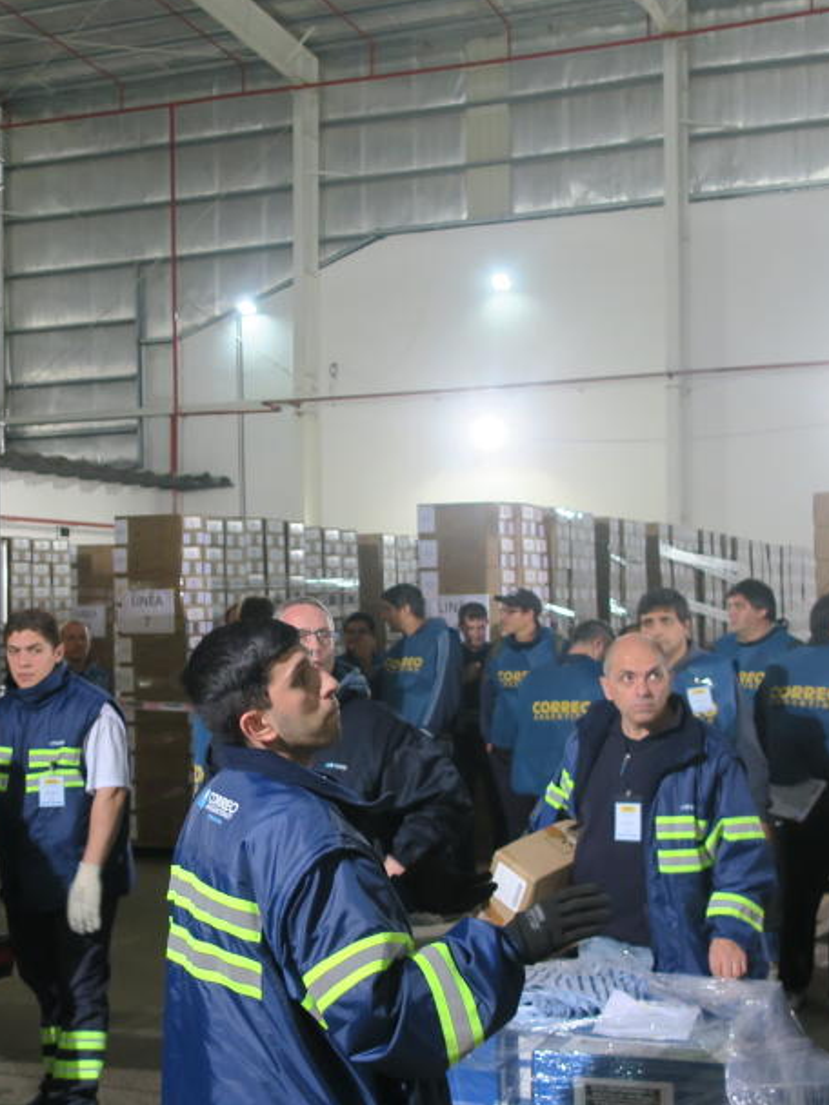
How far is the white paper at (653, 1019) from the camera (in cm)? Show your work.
Endpoints: (601, 1011), (696, 1029)
Real span ≈ 19.7 cm
Apparent span = √((696 - 601)² + (1029 - 1011)²) = 97 px
Focal length ≈ 1590 px
Depth = focal length × real span / apparent span = 1590 × 19.7 / 97 = 322.9 cm
